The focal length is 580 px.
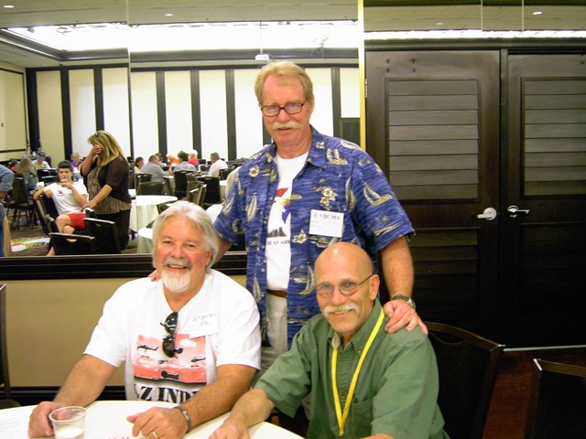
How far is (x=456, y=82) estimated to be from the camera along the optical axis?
3982 mm

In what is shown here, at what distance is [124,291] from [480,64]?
3.04m

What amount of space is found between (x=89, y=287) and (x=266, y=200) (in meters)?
2.00

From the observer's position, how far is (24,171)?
13.4ft

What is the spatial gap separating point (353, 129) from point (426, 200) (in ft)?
2.32

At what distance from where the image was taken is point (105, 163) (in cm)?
381

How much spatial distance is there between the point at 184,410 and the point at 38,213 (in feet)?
9.88

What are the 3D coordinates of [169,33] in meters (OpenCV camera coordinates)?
(-0.81, -1.23, 3.83)

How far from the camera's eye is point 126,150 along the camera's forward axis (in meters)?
3.81

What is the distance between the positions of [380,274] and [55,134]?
7.73 ft

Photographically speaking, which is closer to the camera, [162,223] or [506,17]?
[162,223]

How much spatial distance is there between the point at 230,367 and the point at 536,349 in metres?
3.14

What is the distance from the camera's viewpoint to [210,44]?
4.01 meters

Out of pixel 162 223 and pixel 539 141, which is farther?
pixel 539 141

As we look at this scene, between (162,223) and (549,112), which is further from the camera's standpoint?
(549,112)

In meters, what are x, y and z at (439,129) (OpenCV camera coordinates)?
(1.02, -0.62, 4.00)

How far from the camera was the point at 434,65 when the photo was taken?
13.1 feet

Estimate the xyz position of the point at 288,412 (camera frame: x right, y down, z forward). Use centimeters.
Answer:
(-1, 57, 172)

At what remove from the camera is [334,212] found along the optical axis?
196 centimetres

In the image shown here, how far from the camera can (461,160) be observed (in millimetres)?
4020

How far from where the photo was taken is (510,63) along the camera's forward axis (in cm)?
402
